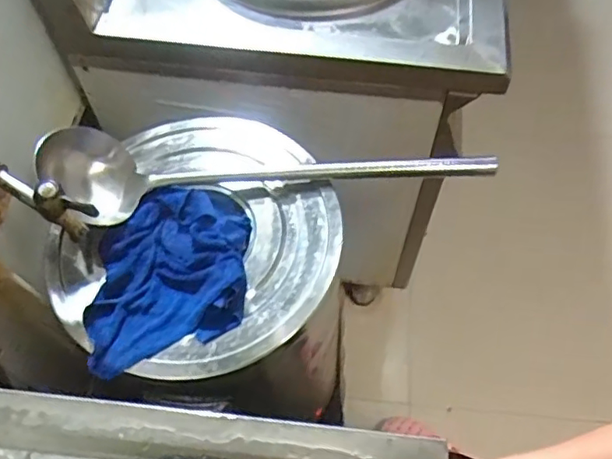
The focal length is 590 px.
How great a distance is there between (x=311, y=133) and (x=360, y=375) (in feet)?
2.49

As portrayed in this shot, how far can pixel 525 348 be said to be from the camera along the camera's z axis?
229.9cm

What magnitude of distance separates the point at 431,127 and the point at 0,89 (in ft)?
1.85

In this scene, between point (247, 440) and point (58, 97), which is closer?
point (247, 440)

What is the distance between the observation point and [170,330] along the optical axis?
59.3 cm

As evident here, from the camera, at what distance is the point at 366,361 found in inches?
55.07

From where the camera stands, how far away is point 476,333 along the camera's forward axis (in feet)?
6.77

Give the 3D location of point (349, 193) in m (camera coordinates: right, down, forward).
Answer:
(0.064, -0.054, 0.875)

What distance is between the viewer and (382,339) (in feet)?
4.58

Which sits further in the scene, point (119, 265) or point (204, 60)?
point (204, 60)

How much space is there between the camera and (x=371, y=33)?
74.8 cm

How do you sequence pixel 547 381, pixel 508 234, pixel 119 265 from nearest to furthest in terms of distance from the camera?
1. pixel 119 265
2. pixel 508 234
3. pixel 547 381

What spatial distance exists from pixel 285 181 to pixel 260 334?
18.4 centimetres

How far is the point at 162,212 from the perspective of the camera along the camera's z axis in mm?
648

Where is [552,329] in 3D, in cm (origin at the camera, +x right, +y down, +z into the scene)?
(98.0, 39.8, 234.7)

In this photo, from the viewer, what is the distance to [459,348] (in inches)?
82.13

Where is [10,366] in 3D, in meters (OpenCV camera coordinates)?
(-0.368, 0.171, 0.734)

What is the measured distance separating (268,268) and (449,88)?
32.8cm

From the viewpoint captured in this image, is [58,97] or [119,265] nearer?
[119,265]

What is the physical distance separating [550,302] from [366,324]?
121.0 cm

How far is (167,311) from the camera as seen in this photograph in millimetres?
603

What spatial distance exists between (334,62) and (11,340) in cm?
52.8

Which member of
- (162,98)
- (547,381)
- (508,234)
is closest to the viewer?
(162,98)
